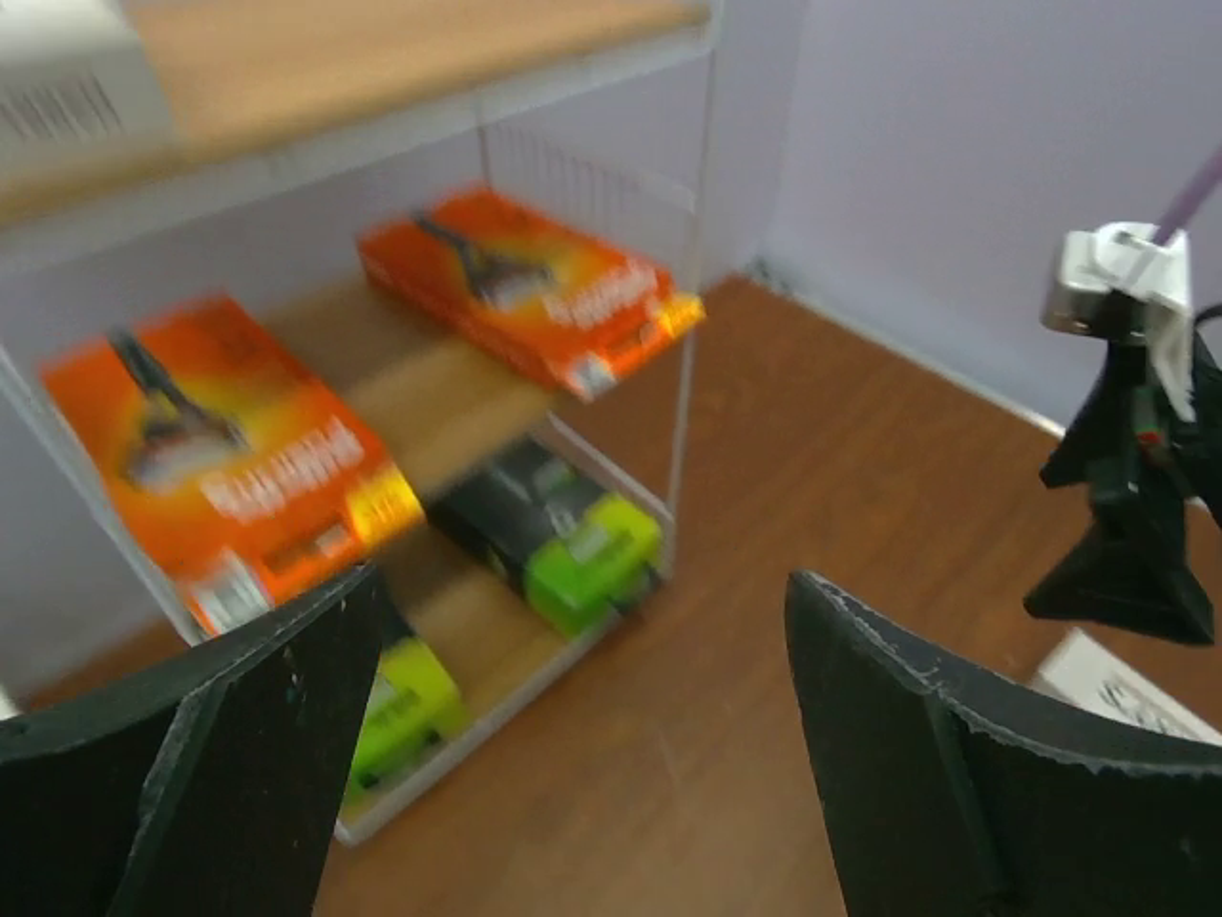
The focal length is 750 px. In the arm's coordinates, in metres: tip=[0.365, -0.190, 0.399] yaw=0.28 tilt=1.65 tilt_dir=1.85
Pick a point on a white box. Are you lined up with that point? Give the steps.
White box: pixel (83, 96)
Spot straight below the gripper: below the picture
Offset right in the picture ≈ -0.126 m
Offset up in the picture ≈ 0.109 m
Picture right, in the arm's axes = (cos(yaw), sin(yaw)) = (cos(0.28), sin(0.28)) = (0.961, 0.276)
Picture up, in the arm's axes = (-sin(yaw), cos(yaw)) = (-0.276, 0.961)
Move = offset right × picture right + offset up × picture up = -0.126 × (0.961, 0.276) + 0.109 × (-0.276, 0.961) = (-0.151, 0.070) m
Goal = tip + move = (0.365, -0.190) + (-0.151, 0.070) = (0.214, -0.120) m
Length of the move = √((-0.151)² + 0.070²) = 0.166 m
Lined up (within 0.02 m)? 0.166 ≥ 0.02, so no
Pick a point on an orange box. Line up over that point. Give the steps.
Orange box: pixel (243, 476)
Spot straight below the gripper: below the picture
Offset right in the picture ≈ -0.156 m
Offset up in the picture ≈ 0.140 m
Picture right, in the arm's axes = (cos(yaw), sin(yaw)) = (cos(0.28), sin(0.28)) = (0.961, 0.276)
Picture up, in the arm's axes = (-sin(yaw), cos(yaw)) = (-0.276, 0.961)
Move = offset right × picture right + offset up × picture up = -0.156 × (0.961, 0.276) + 0.140 × (-0.276, 0.961) = (-0.189, 0.091) m
Goal = tip + move = (0.365, -0.190) + (-0.189, 0.091) = (0.176, -0.099) m
Length of the move = √((-0.189)² + 0.091²) = 0.210 m
Lined up before moving (within 0.02 m)? 0.210 ≥ 0.02, so no
